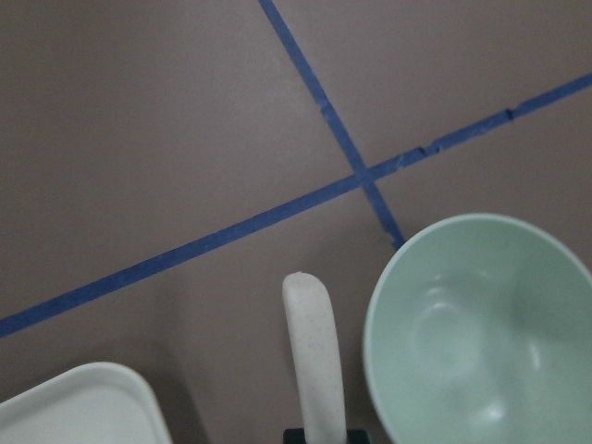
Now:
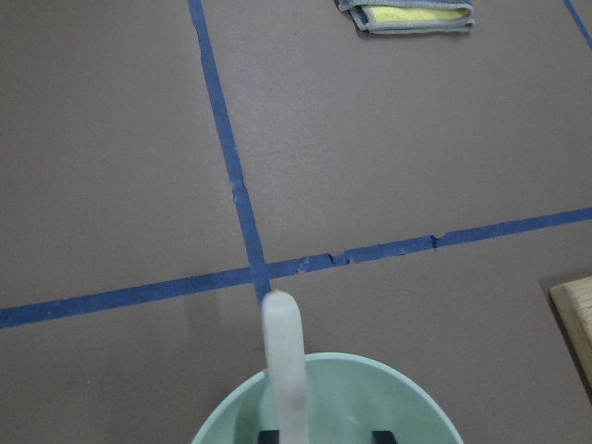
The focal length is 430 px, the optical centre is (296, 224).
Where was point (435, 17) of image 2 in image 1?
out of view
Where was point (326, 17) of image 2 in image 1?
out of view
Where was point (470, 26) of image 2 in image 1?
out of view
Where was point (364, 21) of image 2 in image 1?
out of view
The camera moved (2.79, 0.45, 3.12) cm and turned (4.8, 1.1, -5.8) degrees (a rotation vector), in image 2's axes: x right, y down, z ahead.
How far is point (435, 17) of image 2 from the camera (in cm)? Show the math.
In image 1: out of view, so can't triangulate
Depth ≈ 37.3 cm
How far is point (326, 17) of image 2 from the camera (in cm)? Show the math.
In image 1: out of view, so can't triangulate
Depth ≈ 35.6 cm
